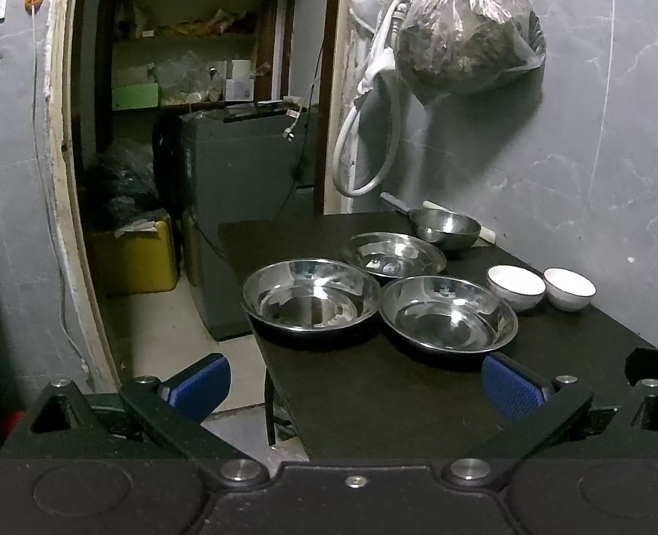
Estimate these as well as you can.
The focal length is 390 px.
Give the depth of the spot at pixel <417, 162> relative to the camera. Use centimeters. 93.0 centimeters
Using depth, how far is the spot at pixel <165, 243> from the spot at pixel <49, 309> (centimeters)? 94.0 centimeters
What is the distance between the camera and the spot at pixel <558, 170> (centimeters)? 55.5 centimeters
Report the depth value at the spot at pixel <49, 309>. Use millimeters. 859 millimeters
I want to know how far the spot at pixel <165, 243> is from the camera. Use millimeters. 1770 millimeters
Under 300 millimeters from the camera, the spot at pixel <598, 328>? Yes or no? no
